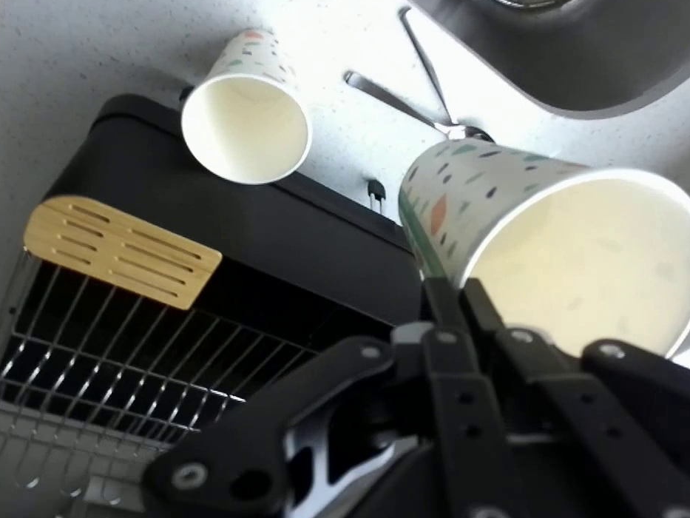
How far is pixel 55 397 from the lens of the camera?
0.636 metres

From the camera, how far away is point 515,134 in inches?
20.15

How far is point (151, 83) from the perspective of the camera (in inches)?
18.48

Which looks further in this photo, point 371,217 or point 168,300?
point 371,217

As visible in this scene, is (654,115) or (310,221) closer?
(310,221)

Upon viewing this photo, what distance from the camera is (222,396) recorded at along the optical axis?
2.169 feet

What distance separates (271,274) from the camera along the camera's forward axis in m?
0.359

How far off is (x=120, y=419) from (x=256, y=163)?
0.443 metres

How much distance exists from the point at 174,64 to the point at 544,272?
36.6 centimetres

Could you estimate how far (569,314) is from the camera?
0.213 meters

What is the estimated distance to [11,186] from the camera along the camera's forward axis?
54.2cm

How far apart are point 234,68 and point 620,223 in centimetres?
26.3

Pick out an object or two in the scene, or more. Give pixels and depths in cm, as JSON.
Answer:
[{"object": "speckled paper cup", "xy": [571, 242], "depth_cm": 21.4}]

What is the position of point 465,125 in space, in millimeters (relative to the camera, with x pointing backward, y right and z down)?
(-501, 112, -124)

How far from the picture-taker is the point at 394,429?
0.124 meters

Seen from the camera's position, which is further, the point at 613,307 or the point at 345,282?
the point at 345,282

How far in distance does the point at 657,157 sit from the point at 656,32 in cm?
12.0

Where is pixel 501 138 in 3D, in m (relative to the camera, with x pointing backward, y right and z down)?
(-0.515, 0.149, -0.115)
